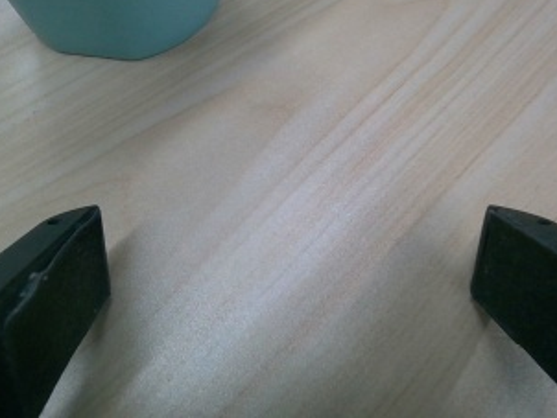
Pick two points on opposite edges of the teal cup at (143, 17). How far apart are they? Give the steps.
Real size ≈ 6.0 cm
Edges: (23, 17), (209, 17)
Size in pixels = 209 − 23 = 186 px
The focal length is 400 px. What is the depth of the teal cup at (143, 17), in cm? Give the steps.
Depth = focal length × real size / size in pixels = 400 × 6.0 / 186 = 12.9 cm
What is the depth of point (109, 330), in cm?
9.7
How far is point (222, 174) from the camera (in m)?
0.117
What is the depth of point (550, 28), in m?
0.143
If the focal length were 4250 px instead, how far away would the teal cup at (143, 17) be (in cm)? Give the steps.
Depth = focal length × real size / size in pixels = 4250 × 6.0 / 186 = 137.1 cm
